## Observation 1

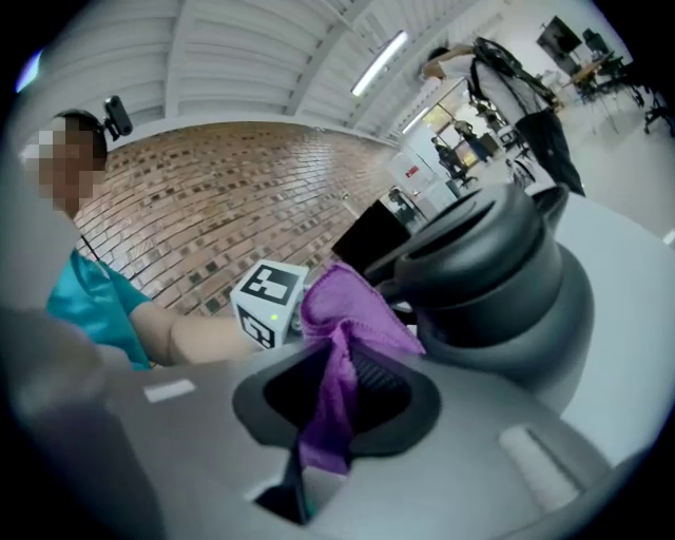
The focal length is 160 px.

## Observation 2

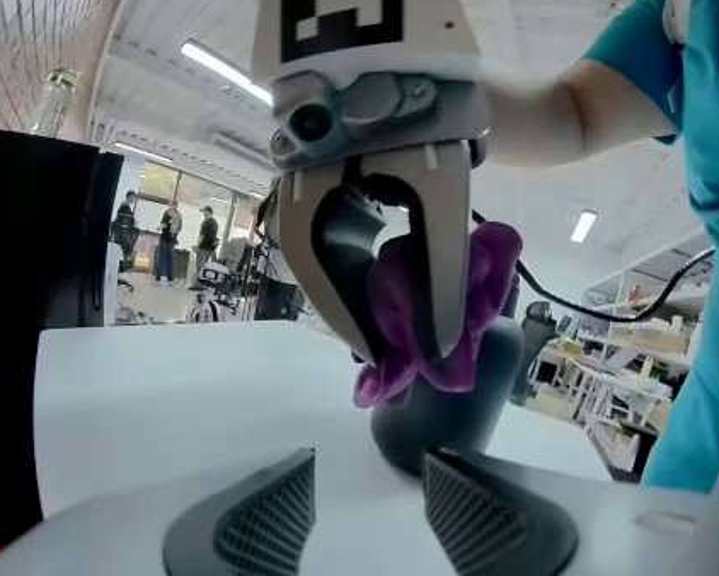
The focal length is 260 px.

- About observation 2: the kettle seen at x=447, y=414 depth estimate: 0.20 m
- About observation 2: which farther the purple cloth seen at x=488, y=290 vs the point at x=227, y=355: the point at x=227, y=355
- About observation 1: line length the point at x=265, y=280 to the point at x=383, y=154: 3.78 m
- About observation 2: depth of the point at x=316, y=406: 0.32 m
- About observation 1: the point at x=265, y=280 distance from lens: 0.16 m
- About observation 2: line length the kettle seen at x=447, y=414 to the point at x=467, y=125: 0.21 m
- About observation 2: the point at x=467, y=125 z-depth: 0.11 m
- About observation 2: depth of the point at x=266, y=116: 3.17 m
